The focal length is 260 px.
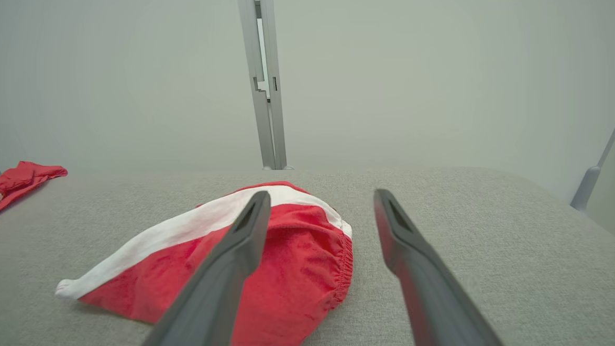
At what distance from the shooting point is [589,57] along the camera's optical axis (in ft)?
2.033

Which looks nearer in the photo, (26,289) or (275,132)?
(26,289)

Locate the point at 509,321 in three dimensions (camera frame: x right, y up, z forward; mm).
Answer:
(171, -125, 207)

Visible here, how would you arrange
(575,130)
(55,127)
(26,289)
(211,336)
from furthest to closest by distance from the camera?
(55,127) → (575,130) → (26,289) → (211,336)

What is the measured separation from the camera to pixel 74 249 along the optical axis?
0.983 feet

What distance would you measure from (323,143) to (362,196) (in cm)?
40.7

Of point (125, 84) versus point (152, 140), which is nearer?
point (125, 84)

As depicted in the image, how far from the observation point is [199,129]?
30.38 inches

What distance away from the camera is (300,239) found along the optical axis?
0.636 feet

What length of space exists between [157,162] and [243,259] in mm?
878

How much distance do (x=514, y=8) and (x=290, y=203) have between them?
0.755 m

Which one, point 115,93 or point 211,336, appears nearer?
point 211,336

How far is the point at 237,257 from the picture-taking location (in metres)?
0.079

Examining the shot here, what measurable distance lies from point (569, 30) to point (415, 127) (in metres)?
0.430

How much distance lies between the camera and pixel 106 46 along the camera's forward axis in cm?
68.4

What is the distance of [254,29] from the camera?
64.9cm

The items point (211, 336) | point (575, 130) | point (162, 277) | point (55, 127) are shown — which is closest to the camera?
point (211, 336)

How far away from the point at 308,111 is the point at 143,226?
0.513m

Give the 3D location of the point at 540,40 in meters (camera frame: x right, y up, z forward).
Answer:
(0.581, 0.331, 0.615)

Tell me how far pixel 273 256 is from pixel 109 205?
1.106 ft

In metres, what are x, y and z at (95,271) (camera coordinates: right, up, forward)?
(-0.180, -0.084, 0.215)

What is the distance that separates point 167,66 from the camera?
69.9cm

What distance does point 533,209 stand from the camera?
352mm
